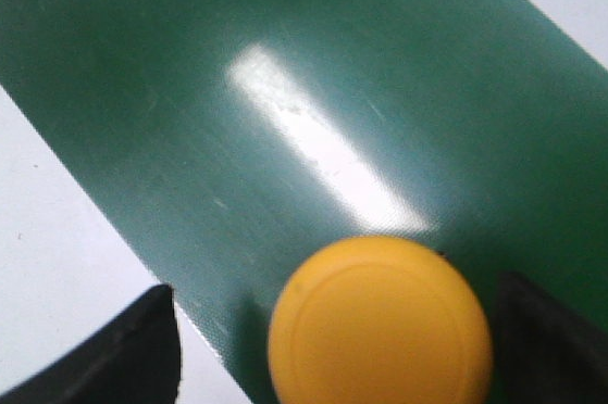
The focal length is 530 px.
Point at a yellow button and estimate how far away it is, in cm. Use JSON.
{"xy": [381, 339], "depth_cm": 10.3}
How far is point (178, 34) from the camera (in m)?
0.170
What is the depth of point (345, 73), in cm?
16.5
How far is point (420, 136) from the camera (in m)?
0.161
